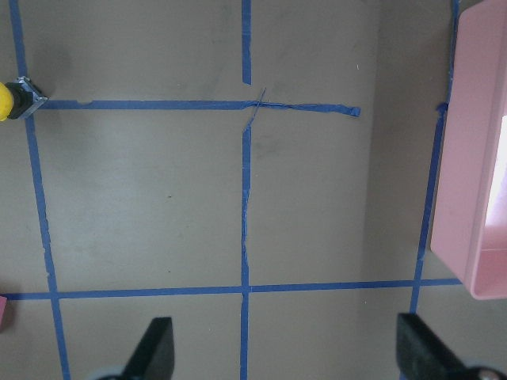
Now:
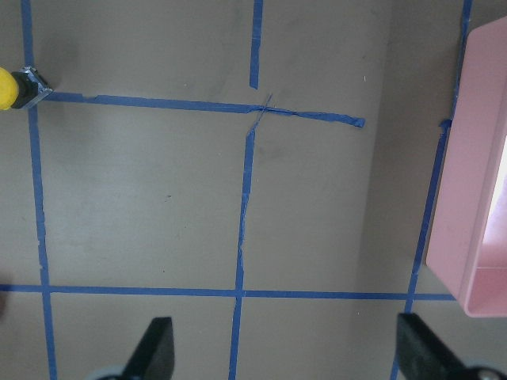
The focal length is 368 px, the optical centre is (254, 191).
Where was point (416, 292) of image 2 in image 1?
[422, 278]
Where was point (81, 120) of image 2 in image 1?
[78, 127]
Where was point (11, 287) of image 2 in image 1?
[20, 296]
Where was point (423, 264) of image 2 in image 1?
[428, 250]
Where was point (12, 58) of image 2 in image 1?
[5, 70]
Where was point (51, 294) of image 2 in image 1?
[60, 301]
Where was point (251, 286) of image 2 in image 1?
[257, 282]
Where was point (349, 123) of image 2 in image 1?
[345, 112]
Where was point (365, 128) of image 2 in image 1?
[361, 117]
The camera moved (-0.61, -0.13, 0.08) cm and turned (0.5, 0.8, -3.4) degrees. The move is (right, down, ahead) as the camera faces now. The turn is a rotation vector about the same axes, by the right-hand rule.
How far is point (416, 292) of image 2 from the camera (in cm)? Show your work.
In image 1: (422, 278)
Lens distortion: small
Without the rotation = (422, 278) rotated by (-0.5, -0.8, 3.4) degrees = (411, 290)
Shift in x = 411 − 416 = -5 px, too small to triangulate
Depth by eye ≈ 50.3 cm
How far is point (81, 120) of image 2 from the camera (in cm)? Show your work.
In image 1: (78, 127)
Lens distortion: small
Without the rotation = (78, 127) rotated by (-0.5, -0.8, 3.4) degrees = (76, 119)
Shift in x = 76 − 81 = -5 px, too small to triangulate
Depth by eye ≈ 41.3 cm
